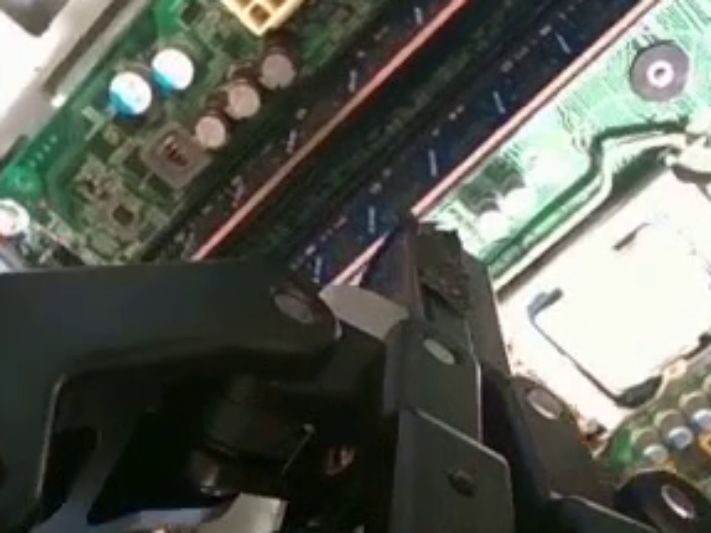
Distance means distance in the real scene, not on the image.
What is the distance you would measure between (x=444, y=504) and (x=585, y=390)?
0.150 meters

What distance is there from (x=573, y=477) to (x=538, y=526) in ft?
0.035

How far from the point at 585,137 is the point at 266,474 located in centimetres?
12.2

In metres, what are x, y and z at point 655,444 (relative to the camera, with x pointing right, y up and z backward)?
(0.073, -0.044, -0.234)

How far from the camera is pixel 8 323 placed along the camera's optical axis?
86 mm

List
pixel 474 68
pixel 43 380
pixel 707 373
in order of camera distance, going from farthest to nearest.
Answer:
pixel 707 373, pixel 474 68, pixel 43 380

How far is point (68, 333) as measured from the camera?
3.48 inches

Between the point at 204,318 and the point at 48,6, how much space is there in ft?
0.436

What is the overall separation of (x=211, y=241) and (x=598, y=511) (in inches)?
4.04

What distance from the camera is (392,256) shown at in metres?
0.148

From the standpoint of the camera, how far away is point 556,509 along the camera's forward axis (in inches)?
3.80

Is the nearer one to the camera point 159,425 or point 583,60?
point 159,425

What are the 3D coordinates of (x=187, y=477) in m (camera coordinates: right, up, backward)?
(-0.018, -0.023, -0.105)

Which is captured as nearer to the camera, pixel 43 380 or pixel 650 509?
pixel 43 380

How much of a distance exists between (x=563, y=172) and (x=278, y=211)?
61 mm

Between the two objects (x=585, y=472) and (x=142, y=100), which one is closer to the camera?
(x=585, y=472)

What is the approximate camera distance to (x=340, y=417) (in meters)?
0.109

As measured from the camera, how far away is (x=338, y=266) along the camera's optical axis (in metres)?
0.185

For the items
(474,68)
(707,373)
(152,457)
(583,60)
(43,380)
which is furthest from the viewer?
(707,373)

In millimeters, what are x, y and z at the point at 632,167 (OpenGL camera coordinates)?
(59, 21, -206)

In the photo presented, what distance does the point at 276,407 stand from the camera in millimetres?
107

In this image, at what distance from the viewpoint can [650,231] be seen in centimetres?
20.9

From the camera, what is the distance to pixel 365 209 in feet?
0.632
